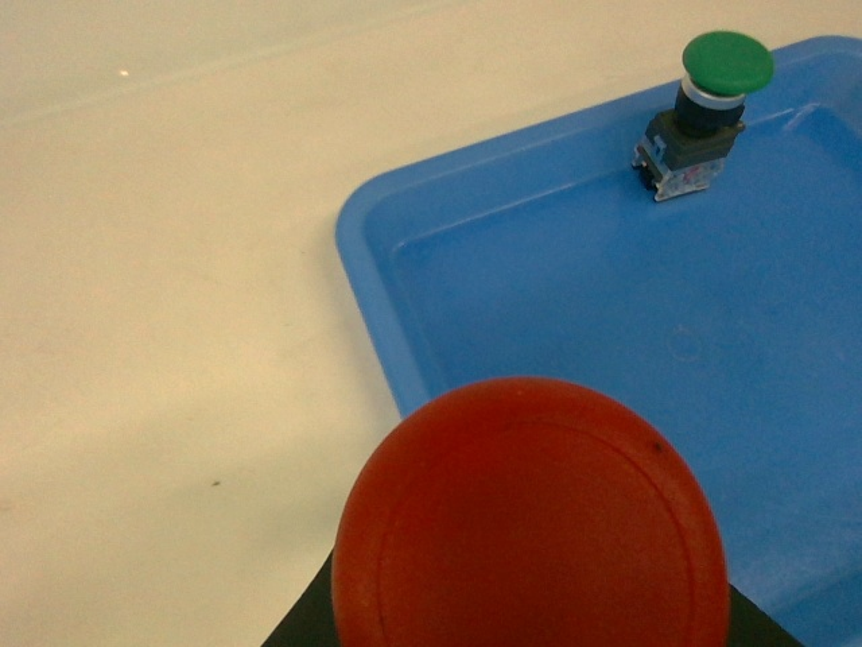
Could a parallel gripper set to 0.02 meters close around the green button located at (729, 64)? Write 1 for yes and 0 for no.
0

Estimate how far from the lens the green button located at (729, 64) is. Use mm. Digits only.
227

